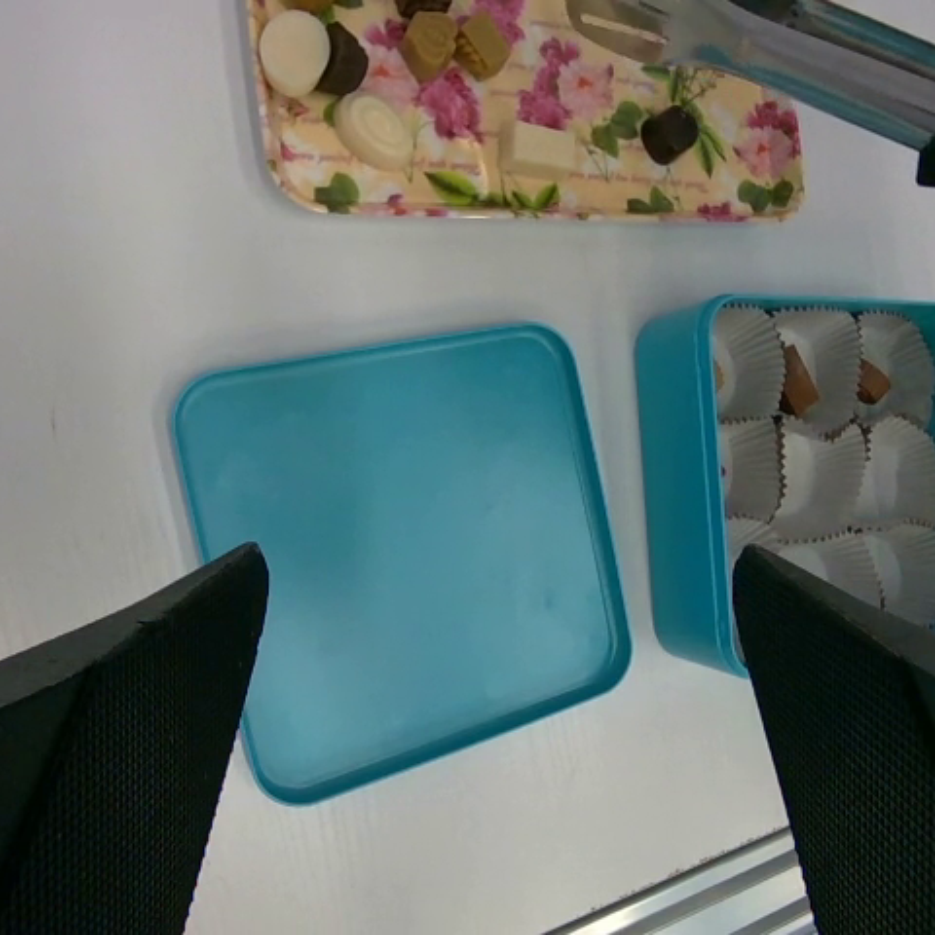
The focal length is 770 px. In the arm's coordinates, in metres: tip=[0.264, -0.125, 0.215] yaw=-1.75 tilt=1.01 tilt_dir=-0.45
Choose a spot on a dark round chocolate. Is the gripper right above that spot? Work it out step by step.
Dark round chocolate: pixel (667, 135)
Going straight down, the gripper lands at: (320, 548)
Gap right in the image ≈ 0.169 m
Gap up in the image ≈ 0.212 m
Image right, in the arm's axes = (cos(yaw), sin(yaw)) = (cos(-1.75), sin(-1.75)) = (-0.178, -0.984)
Image up, in the arm's axes = (-sin(yaw), cos(yaw)) = (0.984, -0.178)
Move = gap right * image right + gap up * image up = 0.169 * (-0.178, -0.984) + 0.212 * (0.984, -0.178) = (0.179, -0.204) m
Goal = tip + move = (0.264, -0.125) + (0.179, -0.204) = (0.443, -0.329) m
Distance to move = sqrt(0.179^2 + (-0.204)^2) = 0.271 m
Lined up (within 0.02 m)? 0.271 >= 0.02, so no
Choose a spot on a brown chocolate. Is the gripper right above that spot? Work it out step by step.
Brown chocolate: pixel (801, 394)
Going straight down, the gripper lands at: (320, 548)
Gap right in the image ≈ 0.259 m
Gap up in the image ≈ 0.084 m
Image right, in the arm's axes = (cos(yaw), sin(yaw)) = (cos(-1.75), sin(-1.75)) = (-0.178, -0.984)
Image up, in the arm's axes = (-sin(yaw), cos(yaw)) = (0.984, -0.178)
Move = gap right * image right + gap up * image up = 0.259 * (-0.178, -0.984) + 0.084 * (0.984, -0.178) = (0.037, -0.270) m
Goal = tip + move = (0.264, -0.125) + (0.037, -0.270) = (0.301, -0.395) m
Distance to move = sqrt(0.037^2 + (-0.270)^2) = 0.273 m
Lined up (within 0.02 m)? 0.273 >= 0.02, so no
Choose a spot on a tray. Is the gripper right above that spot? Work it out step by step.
Tray: pixel (560, 82)
Going straight down, the gripper lands at: (320, 548)
Gap right in the image ≈ 0.112 m
Gap up in the image ≈ 0.234 m
Image right, in the arm's axes = (cos(yaw), sin(yaw)) = (cos(-1.75), sin(-1.75)) = (-0.178, -0.984)
Image up, in the arm's axes = (-sin(yaw), cos(yaw)) = (0.984, -0.178)
Move = gap right * image right + gap up * image up = 0.112 * (-0.178, -0.984) + 0.234 * (0.984, -0.178) = (0.210, -0.152) m
Goal = tip + move = (0.264, -0.125) + (0.210, -0.152) = (0.474, -0.277) m
Distance to move = sqrt(0.210^2 + (-0.152)^2) = 0.259 m
Lined up (within 0.02 m)? 0.259 >= 0.02, so no
